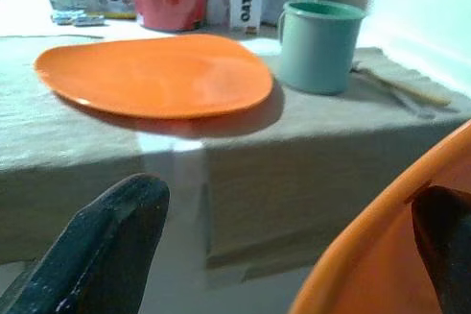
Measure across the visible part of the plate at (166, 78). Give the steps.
True span ≈ 22.2 cm
Edge pixels: (50, 88), (269, 70)
Span in pixels = sqrt((269 - 50)^2 + (88 - 70)^2) = 220 px
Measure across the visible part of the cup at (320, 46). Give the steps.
True span ≈ 8.3 cm
Edge pixels: (279, 36), (353, 54)
Span in pixels = sqrt((353 - 279)^2 + (54 - 36)^2) = 76 px
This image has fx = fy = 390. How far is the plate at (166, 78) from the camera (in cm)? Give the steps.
Distance = focal length * true span / span in pixels = 390 * 22.2 / 220 = 39.4 cm
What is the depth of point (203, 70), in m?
0.433
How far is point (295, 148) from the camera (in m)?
0.342
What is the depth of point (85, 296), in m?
0.060
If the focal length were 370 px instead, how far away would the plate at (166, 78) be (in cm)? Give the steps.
Distance = focal length * true span / span in pixels = 370 * 22.2 / 220 = 37.3 cm
